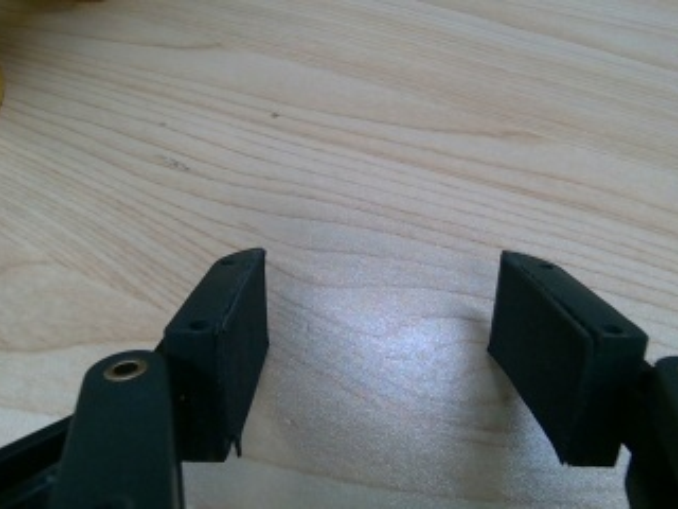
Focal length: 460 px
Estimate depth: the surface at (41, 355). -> 10.8 cm.
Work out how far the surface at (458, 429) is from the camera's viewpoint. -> 10.0 cm.
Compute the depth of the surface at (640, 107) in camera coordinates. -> 15.0 cm.
